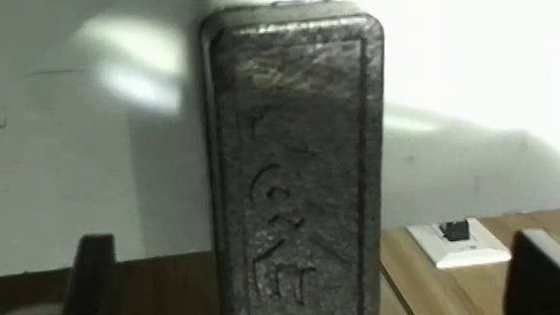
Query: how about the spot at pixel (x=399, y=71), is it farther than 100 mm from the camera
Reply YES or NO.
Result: YES
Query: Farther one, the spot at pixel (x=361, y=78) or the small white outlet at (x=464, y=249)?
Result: the small white outlet at (x=464, y=249)
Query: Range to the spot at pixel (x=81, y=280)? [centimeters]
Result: 12.6 cm
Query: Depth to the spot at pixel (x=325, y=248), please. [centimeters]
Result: 22.5 cm
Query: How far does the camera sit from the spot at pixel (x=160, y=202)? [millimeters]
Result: 246 mm
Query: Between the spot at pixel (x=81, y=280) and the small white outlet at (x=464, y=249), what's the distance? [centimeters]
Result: 71.8 cm
